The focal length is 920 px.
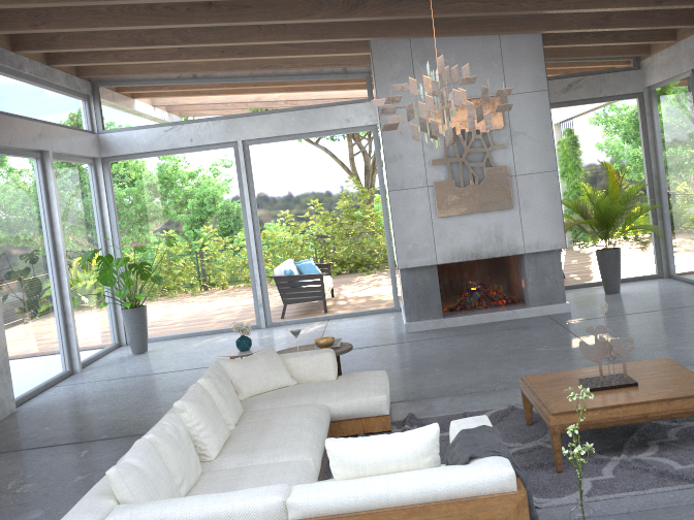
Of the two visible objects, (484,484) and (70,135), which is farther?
(70,135)

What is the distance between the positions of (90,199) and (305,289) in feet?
10.5

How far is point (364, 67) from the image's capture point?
12.9 metres

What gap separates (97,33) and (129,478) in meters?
7.33

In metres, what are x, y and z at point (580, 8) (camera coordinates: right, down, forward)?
(2.32, -2.50, 8.91)

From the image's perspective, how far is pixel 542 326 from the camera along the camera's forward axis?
10146mm

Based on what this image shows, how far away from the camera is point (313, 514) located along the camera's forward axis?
3.77 m

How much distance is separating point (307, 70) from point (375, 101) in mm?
7830

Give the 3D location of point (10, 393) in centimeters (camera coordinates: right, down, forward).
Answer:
(-328, 131, 925)

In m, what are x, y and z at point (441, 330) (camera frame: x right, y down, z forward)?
(1.12, 0.84, 10.81)

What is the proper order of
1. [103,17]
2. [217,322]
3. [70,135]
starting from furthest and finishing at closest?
1. [217,322]
2. [70,135]
3. [103,17]

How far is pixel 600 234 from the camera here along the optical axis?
1159 centimetres

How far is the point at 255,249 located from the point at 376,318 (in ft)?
6.57

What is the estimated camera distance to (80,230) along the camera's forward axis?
482 inches

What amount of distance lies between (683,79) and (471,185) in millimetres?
3130

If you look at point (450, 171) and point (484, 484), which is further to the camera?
point (450, 171)

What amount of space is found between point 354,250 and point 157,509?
30.8 feet

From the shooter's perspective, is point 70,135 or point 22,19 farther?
point 70,135

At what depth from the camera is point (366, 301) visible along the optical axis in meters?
13.2

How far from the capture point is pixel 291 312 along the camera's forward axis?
13198 millimetres

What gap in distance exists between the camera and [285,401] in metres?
6.61

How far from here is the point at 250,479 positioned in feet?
15.8

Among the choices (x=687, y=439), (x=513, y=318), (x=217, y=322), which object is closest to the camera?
(x=687, y=439)
